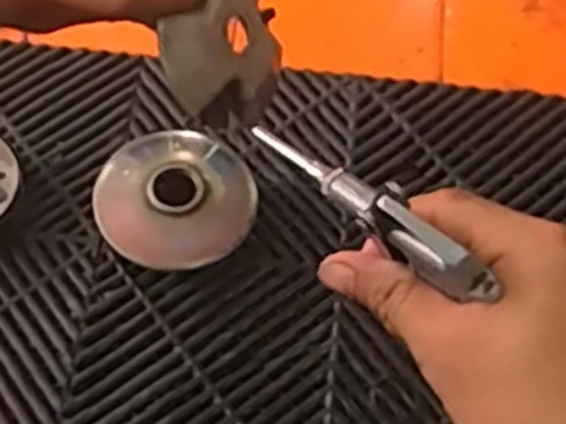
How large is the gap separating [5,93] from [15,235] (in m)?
0.148

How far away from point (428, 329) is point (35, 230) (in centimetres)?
53.9

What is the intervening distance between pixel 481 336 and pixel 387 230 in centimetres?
4.6

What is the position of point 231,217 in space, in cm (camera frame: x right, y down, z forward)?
(-4.2, 0.4, 77.0)

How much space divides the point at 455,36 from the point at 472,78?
50mm

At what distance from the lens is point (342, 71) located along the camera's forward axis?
0.892 meters

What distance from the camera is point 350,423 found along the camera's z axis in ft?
2.392

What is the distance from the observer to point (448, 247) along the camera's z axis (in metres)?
0.305

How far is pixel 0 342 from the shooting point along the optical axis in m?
0.748

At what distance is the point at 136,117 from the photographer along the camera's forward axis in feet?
2.798

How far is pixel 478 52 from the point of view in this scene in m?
0.899

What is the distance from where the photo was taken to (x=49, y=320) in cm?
75.9

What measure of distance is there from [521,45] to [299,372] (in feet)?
1.269

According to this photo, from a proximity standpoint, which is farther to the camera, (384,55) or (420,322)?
(384,55)

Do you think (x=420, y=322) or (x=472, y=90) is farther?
(x=472, y=90)

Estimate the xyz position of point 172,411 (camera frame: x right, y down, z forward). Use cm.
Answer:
(-8.6, 15.4, 73.0)

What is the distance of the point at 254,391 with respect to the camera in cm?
74.2

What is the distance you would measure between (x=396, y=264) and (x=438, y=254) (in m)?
0.031

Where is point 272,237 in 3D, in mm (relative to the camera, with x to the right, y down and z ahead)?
(-10, 21, 791)

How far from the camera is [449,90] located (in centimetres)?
86.5
